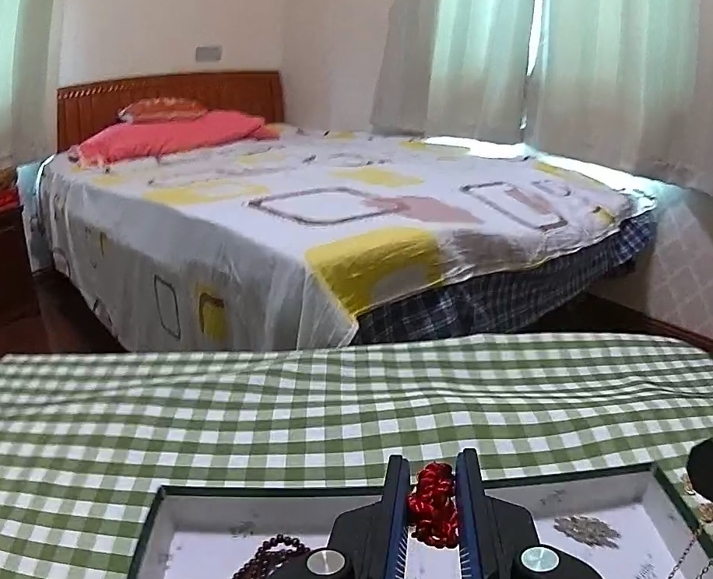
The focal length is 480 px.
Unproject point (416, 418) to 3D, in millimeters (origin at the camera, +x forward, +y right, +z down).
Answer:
(365, 46, 101)

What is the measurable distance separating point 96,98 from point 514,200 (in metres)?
2.065

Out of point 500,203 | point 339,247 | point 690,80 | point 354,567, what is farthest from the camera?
point 690,80

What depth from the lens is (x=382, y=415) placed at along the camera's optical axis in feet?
1.221

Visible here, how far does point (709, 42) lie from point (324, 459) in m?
1.699

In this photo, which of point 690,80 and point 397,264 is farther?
point 690,80

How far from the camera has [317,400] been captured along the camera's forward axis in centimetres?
40.8

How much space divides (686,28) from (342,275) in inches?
60.83

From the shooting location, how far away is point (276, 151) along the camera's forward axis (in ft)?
5.482

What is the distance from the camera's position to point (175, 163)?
153.6cm

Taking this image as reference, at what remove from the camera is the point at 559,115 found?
5.206 feet

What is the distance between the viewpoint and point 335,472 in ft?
1.057

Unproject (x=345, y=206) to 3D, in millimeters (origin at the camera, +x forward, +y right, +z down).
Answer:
(789, -19, -138)

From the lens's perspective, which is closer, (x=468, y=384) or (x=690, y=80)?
(x=468, y=384)

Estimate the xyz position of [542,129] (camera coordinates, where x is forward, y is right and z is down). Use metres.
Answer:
(1.660, 0.681, -0.631)

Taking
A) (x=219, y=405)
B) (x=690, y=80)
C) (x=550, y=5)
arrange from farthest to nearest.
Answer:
(x=550, y=5) → (x=690, y=80) → (x=219, y=405)

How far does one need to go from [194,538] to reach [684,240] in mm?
1744

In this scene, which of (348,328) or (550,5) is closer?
(348,328)

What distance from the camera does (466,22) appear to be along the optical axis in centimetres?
172.7

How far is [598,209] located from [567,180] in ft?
0.660

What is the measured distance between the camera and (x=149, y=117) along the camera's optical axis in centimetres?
195.7

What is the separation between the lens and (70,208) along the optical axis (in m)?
1.360

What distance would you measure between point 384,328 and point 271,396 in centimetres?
24.3
